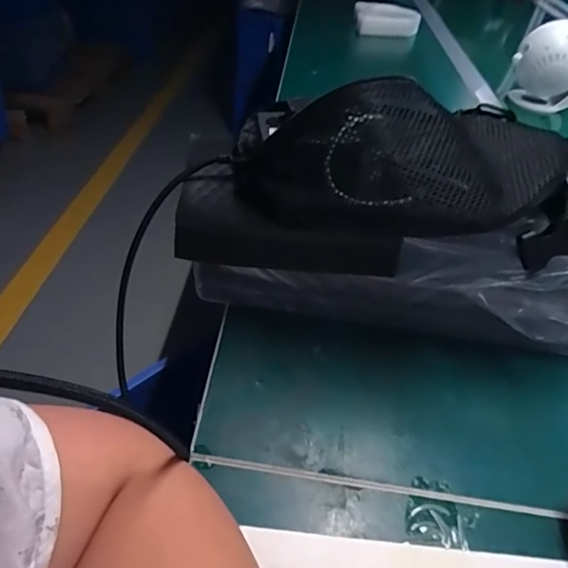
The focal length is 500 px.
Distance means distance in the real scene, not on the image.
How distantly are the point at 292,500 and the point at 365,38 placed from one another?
3.718 feet

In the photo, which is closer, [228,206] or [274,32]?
[228,206]

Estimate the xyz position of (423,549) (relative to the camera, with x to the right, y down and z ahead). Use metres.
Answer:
(0.078, 0.151, 0.284)

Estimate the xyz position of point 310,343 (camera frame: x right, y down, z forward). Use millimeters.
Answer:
(21, 48, 396)

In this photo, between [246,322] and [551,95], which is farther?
[551,95]

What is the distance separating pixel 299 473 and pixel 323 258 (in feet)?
0.50

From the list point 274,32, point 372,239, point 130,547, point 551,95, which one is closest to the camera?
point 130,547

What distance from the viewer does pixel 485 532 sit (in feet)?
0.97

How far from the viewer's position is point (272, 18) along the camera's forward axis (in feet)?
6.48

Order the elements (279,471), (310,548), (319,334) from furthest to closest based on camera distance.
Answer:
1. (319,334)
2. (279,471)
3. (310,548)

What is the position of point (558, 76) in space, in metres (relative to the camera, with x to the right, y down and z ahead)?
(0.452, -0.343, 0.866)

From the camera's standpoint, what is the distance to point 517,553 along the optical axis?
290 millimetres

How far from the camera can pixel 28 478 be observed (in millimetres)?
188

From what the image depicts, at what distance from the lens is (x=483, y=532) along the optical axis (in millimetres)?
297

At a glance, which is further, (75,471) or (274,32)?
(274,32)

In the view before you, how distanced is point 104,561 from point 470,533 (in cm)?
20.9

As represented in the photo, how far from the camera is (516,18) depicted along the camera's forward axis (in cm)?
187.9

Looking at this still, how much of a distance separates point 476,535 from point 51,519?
23.6cm

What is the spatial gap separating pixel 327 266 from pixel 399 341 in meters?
0.09

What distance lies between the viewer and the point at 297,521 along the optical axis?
0.29m

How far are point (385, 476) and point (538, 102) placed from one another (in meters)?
0.83

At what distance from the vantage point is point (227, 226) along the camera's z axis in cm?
36.7

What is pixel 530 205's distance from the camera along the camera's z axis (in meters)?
0.36
